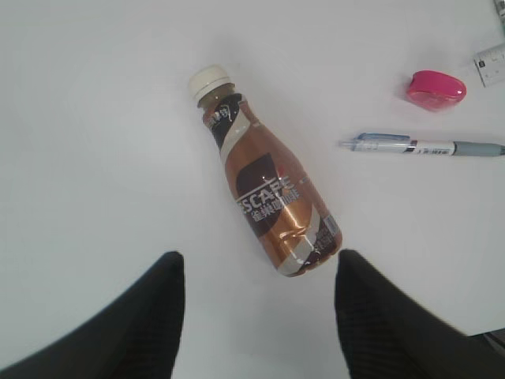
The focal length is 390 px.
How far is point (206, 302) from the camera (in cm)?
32.4
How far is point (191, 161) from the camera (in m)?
0.325
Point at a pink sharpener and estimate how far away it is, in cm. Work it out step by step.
Location: (435, 91)
Endpoints: (411, 82), (460, 100)
Apparent size = sqrt((460 - 411)^2 + (100 - 82)^2) = 52 px
True size: about 3.9 cm
Distance = focal length * true size / apparent size = 390 * 3.9 / 52 = 29.2 cm
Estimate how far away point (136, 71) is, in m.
0.324
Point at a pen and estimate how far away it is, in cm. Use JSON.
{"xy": [367, 141], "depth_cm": 32.1}
